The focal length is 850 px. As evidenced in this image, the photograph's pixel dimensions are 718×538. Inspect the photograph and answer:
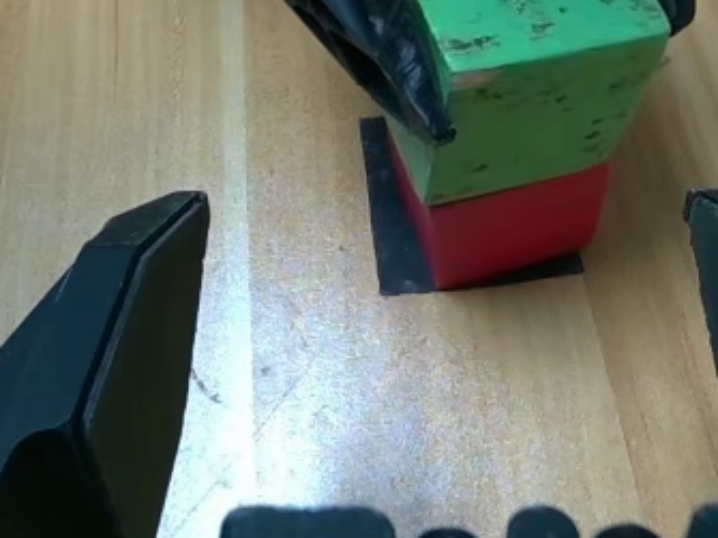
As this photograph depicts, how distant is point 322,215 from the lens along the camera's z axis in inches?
8.70

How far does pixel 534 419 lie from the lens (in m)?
0.190

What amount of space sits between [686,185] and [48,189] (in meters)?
0.172

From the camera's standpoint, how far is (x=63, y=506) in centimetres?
8.6

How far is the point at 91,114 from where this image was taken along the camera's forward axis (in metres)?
0.246

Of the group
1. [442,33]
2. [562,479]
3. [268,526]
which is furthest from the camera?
[562,479]

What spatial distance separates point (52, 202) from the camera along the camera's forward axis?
0.764ft

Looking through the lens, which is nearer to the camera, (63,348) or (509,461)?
(63,348)

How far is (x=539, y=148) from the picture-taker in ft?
0.520

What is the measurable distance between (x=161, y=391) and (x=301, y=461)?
91mm

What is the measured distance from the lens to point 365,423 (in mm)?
195

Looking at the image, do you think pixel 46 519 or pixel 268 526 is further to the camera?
pixel 46 519

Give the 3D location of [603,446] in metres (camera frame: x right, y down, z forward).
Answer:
(0.053, 0.038, 0.185)

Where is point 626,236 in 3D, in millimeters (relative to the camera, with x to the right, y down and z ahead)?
(66, -8, 207)

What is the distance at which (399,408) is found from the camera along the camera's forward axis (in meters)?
0.195

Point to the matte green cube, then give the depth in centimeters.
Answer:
[526,28], 13.4 centimeters

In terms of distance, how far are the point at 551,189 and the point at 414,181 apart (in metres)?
0.029

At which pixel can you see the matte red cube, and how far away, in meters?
(513, 226), 0.187 meters

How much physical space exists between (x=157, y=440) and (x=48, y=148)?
0.163 metres
